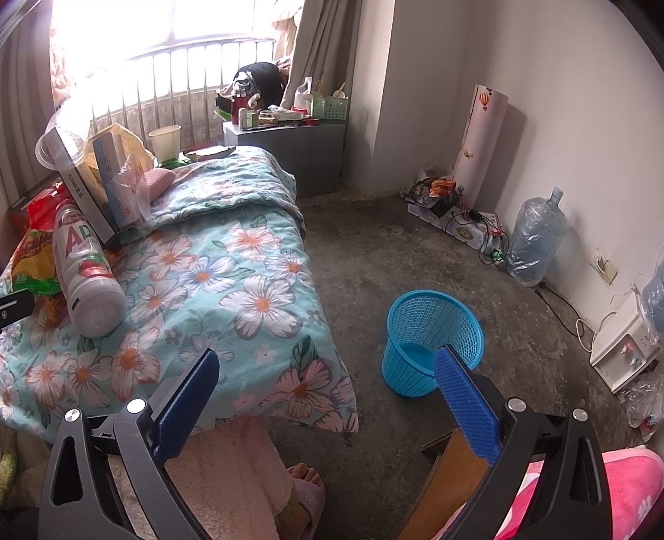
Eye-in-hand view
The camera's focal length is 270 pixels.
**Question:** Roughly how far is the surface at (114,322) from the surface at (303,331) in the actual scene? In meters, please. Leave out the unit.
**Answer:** 0.190

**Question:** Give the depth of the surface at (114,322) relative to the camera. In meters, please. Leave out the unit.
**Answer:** 0.193

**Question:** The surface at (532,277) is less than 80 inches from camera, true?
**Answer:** yep

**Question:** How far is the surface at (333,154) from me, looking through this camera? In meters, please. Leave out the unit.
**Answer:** 1.341

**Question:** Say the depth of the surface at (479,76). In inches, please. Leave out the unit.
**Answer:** 42.6

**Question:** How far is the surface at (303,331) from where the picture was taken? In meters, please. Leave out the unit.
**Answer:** 0.228

